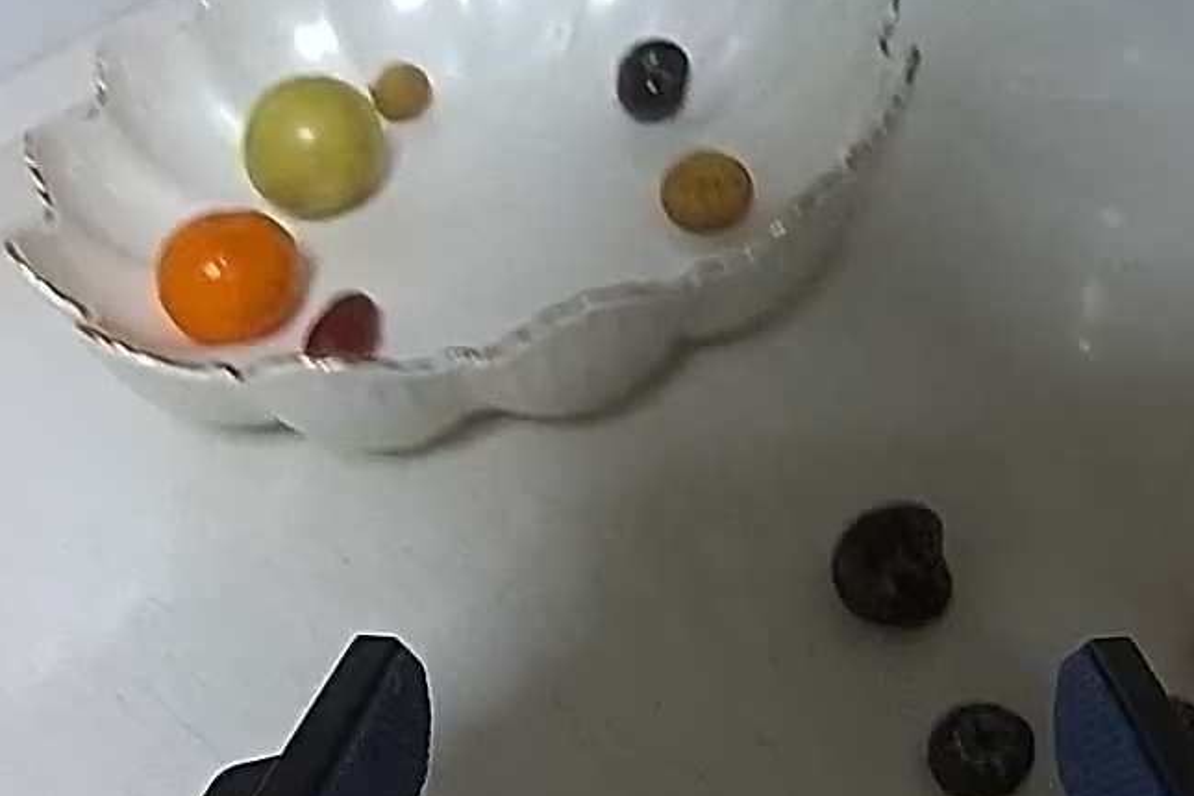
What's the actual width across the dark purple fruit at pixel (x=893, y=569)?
The true width of the dark purple fruit at pixel (x=893, y=569) is 2.5 cm.
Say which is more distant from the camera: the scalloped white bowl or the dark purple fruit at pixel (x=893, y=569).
Of the scalloped white bowl and the dark purple fruit at pixel (x=893, y=569), the one sitting further away is the scalloped white bowl.
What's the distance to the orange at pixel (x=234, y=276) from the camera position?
Looking through the camera, the orange at pixel (x=234, y=276) is about 30.8 cm away.
